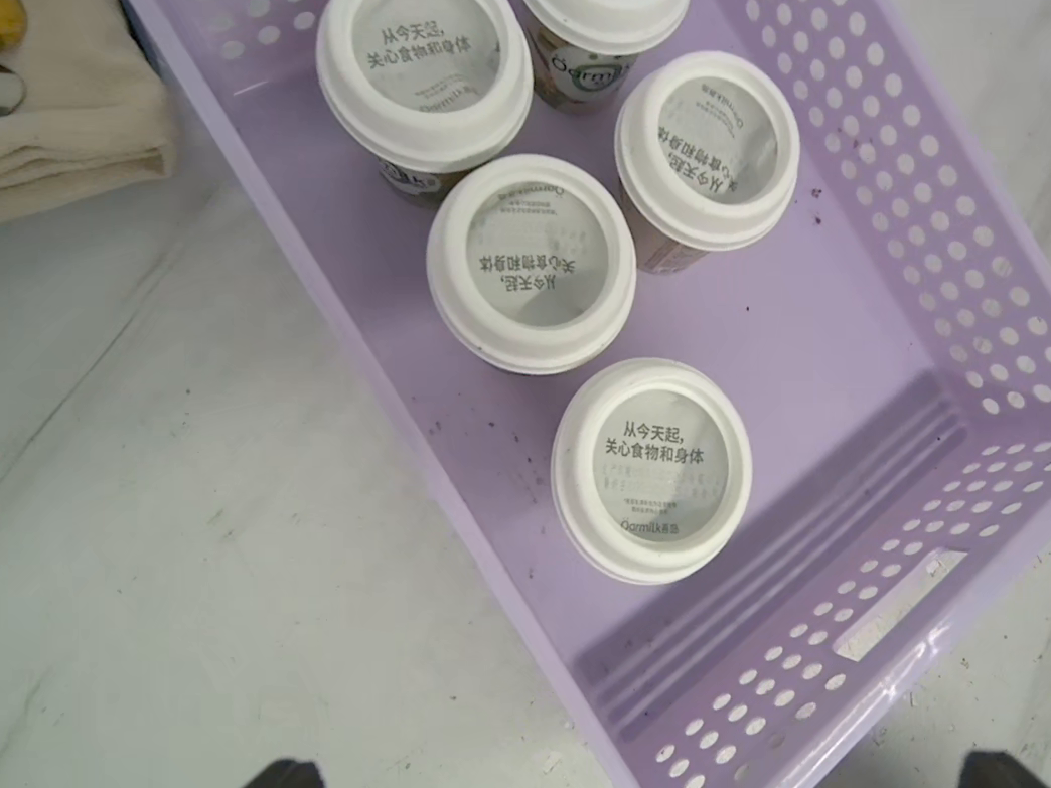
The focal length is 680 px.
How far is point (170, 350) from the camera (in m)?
0.26
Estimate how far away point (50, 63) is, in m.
0.25
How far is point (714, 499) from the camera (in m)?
0.23
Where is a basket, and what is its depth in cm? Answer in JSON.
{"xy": [893, 342], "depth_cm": 35.3}
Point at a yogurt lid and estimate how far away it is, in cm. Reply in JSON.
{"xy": [531, 247], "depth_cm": 22.6}
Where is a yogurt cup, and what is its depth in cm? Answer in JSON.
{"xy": [423, 49], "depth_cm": 22.4}
